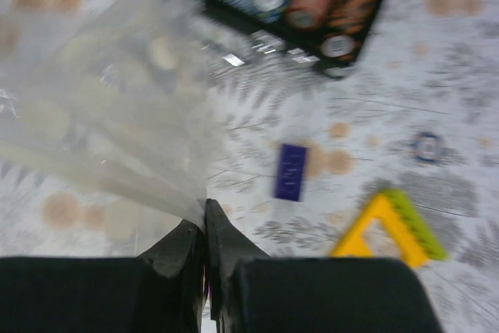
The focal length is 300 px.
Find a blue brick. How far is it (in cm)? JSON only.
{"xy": [294, 152], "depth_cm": 34.7}
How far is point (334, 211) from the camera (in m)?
0.359
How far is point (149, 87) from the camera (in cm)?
34.8
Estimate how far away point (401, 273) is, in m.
0.034
